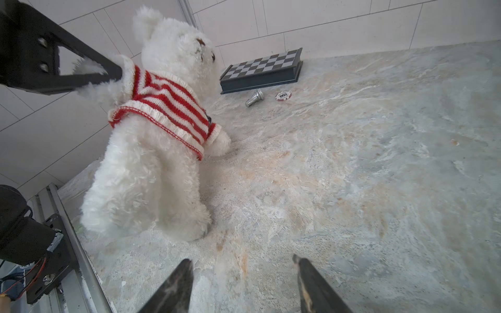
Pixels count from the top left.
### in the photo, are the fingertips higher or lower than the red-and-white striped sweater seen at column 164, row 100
lower

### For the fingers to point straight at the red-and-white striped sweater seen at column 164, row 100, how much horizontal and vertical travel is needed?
left by 0.094m / up by 0.059m

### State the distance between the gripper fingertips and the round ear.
about 0.320m

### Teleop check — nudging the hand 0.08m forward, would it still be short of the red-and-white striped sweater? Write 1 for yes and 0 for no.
1

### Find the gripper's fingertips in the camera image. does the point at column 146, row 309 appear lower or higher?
lower

